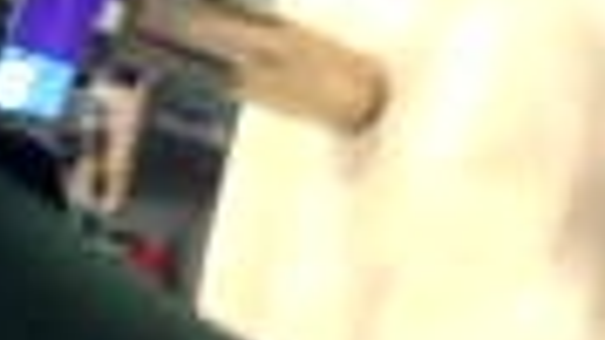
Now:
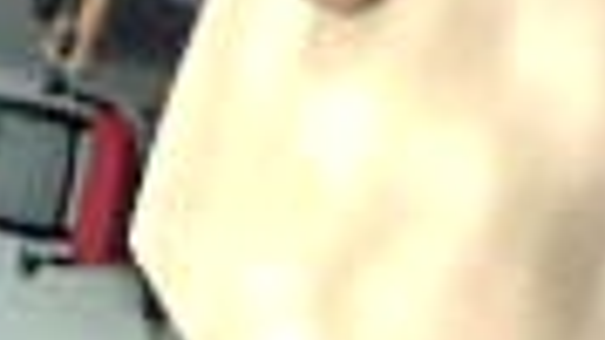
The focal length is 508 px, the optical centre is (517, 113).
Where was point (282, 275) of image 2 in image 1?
[333, 332]
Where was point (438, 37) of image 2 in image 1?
[422, 136]
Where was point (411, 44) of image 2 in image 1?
[406, 151]
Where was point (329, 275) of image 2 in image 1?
[370, 322]
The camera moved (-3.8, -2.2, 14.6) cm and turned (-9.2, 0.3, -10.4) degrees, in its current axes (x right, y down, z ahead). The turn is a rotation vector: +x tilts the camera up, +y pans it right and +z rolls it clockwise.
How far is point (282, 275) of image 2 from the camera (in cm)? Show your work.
Same point in image 1: (333, 332)
Lens distortion: too large to triangulate
Estimated depth ≈ 39.5 cm
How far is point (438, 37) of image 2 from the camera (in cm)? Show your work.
Same point in image 1: (422, 136)
Lens distortion: small
Without the rotation = (422, 136) rotated by (9.2, -0.3, 10.4) degrees = (423, 37)
Disparity in x = 423 − 438 = -15 px
Pixels from centre = 423 − 517 = -94 px
Depth = (focal length × move right − pixels from centre × move ahead) ÷ disparity = (508 × (-3.8) − (-94) × 14.6) ÷ (-15) = (-1930.4 − (-1372.4)) ÷ (-15) = -558 ÷ (-15) = 37.2 cm
